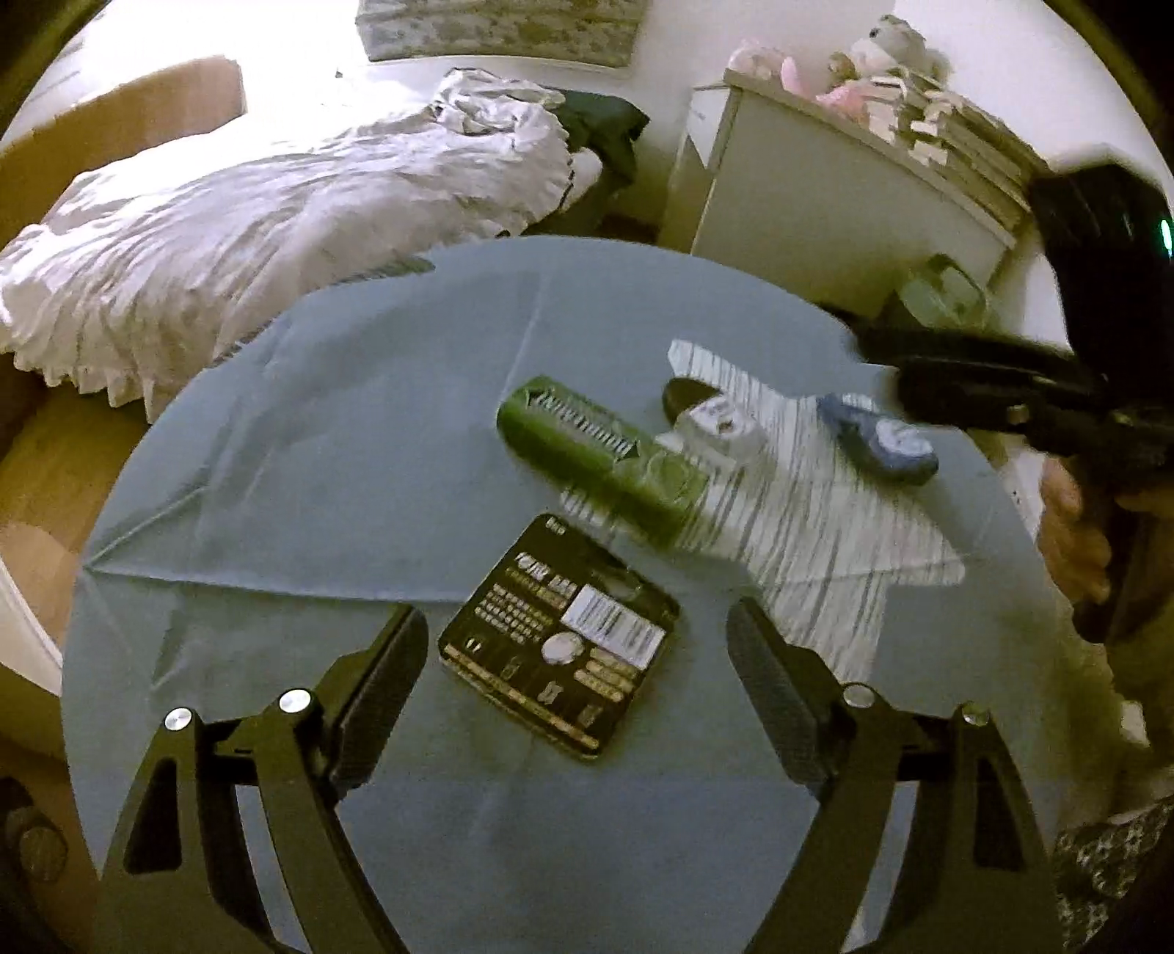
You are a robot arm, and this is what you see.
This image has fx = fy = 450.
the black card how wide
Somewhere near 59mm.
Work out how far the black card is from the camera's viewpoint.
About 136mm from the camera.
